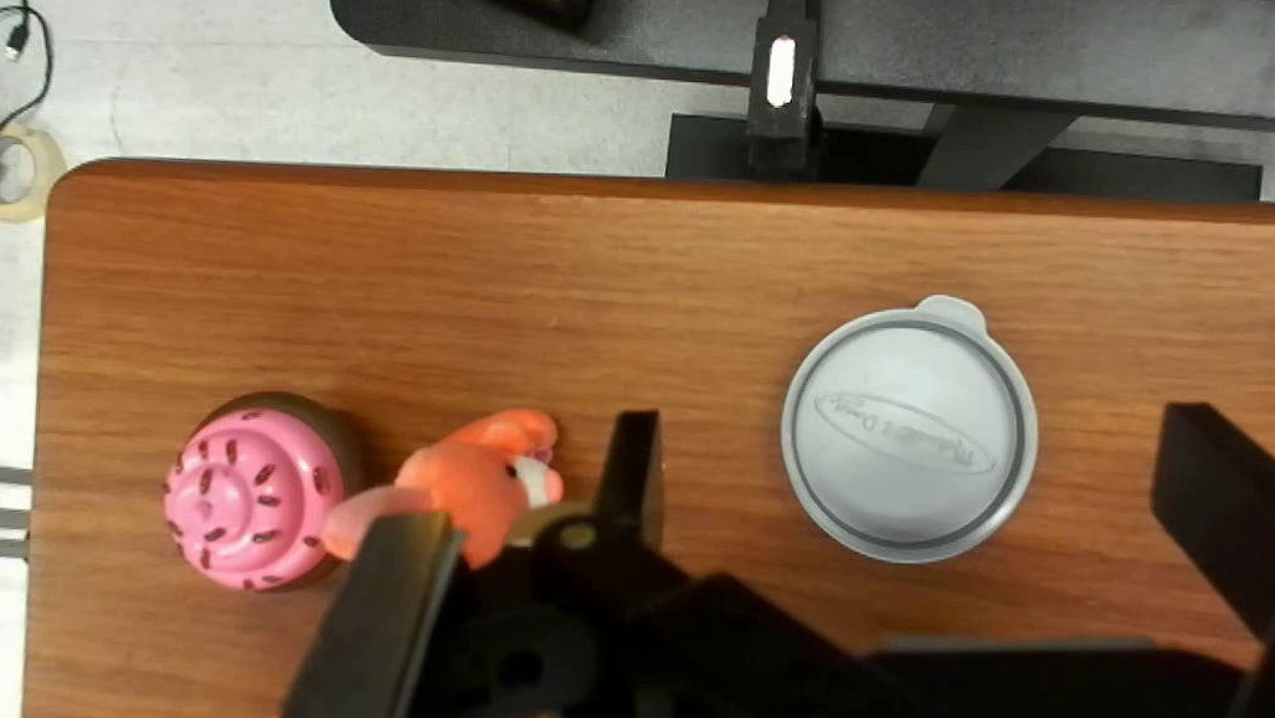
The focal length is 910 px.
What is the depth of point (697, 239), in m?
0.260
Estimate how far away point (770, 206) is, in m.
0.259
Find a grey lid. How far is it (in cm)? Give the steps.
Location: (906, 406)
Edges: (873, 313), (945, 557)
Size in pixels = √((945 - 873)² + (557 - 313)²) = 254 px
Physical size ≈ 6.8 cm
Distance from the camera = focal length · physical size / size in pixels = 910 · 6.8 / 254 = 24.4 cm
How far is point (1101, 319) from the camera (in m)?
0.250
